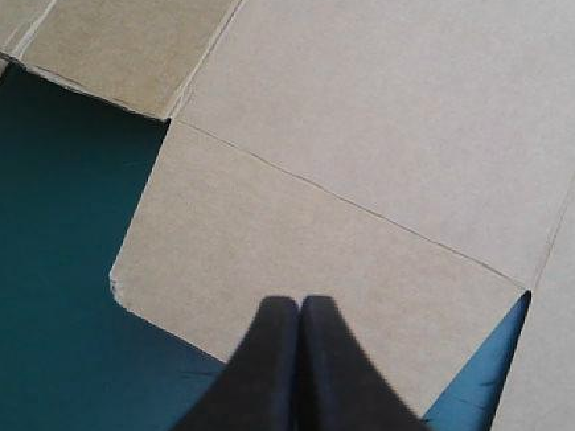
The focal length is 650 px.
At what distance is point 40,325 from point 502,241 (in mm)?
210

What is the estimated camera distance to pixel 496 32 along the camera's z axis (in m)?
0.32

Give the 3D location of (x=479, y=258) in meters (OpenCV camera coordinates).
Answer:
(0.085, 0.019, 0.291)

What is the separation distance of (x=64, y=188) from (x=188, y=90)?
76mm

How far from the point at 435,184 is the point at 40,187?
0.19 m

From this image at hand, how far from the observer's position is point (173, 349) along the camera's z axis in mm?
293

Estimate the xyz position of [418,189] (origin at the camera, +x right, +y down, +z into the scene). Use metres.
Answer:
(0.060, -0.012, 0.300)

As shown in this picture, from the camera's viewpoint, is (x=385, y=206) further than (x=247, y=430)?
Yes

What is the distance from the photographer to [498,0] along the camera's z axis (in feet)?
1.05

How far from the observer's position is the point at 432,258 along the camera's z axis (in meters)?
0.29

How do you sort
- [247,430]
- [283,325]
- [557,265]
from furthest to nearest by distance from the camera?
[557,265], [283,325], [247,430]

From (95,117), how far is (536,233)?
0.22 m

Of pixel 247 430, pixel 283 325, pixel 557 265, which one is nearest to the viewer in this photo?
pixel 247 430

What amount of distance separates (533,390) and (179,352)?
5.91 inches

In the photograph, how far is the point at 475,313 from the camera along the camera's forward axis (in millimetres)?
285

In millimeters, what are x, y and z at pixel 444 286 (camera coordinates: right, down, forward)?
(69, 31, 289)

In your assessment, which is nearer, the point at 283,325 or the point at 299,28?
the point at 283,325

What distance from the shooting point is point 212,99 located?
0.32 m

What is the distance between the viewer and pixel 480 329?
0.930 feet

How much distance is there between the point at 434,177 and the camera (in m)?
0.30

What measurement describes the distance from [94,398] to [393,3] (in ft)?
0.77

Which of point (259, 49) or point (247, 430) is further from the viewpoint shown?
point (259, 49)

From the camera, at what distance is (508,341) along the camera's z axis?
0.929 ft
